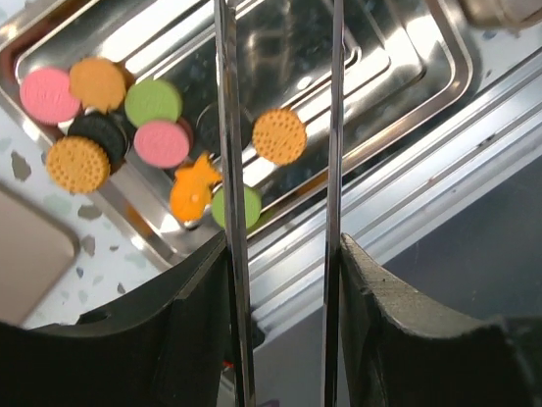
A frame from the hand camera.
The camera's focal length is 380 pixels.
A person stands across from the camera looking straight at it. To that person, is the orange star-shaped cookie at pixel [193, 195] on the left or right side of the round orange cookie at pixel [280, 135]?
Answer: right
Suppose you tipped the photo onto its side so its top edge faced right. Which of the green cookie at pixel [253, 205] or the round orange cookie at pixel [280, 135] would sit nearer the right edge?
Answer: the round orange cookie
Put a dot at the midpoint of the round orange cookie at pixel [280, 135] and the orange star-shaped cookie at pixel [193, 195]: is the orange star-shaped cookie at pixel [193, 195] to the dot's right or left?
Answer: left
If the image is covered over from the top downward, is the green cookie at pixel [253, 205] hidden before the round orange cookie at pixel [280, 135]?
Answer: no
